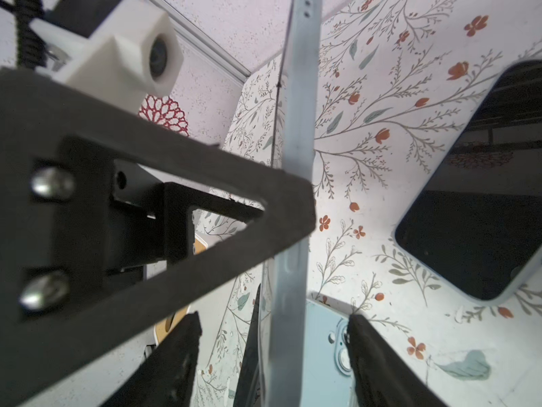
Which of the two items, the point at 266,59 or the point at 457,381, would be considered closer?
the point at 457,381

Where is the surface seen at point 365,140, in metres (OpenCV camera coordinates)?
(0.106, -0.066, 0.251)

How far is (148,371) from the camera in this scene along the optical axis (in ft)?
0.21

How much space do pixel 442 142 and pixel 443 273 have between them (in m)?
0.10

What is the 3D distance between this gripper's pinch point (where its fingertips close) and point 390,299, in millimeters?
133

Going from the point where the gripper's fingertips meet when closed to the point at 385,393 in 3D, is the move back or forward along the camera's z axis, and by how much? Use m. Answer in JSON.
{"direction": "back", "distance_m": 0.032}

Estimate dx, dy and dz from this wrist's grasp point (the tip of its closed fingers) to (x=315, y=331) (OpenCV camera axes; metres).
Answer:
(0.043, 0.069, 0.131)

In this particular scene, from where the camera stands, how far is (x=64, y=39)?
91 mm

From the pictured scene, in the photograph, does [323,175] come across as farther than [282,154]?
Yes

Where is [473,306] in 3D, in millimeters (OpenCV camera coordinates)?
(132, 62, 147)

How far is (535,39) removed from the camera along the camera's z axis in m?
0.16

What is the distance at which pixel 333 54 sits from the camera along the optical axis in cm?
34.6

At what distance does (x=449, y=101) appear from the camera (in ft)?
0.64

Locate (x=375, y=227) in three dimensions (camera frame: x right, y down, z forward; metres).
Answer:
(0.099, 0.021, 0.214)

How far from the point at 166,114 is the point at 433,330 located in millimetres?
646

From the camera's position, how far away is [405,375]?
0.210 ft

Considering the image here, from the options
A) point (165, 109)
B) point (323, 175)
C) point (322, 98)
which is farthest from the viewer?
point (165, 109)

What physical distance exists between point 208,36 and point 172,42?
595mm

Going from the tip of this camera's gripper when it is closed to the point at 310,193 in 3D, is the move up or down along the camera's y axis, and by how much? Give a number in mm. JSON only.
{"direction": "up", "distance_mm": 52}

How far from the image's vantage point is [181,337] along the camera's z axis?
78 millimetres

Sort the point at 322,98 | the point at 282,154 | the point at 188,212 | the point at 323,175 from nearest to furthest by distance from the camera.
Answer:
1. the point at 282,154
2. the point at 188,212
3. the point at 323,175
4. the point at 322,98

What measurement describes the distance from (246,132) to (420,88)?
0.36 metres

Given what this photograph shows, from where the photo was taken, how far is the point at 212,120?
0.65 m

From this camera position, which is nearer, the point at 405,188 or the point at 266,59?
the point at 405,188

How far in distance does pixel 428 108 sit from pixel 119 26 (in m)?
0.24

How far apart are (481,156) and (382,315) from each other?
5.22 inches

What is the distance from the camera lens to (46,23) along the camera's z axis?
0.09 m
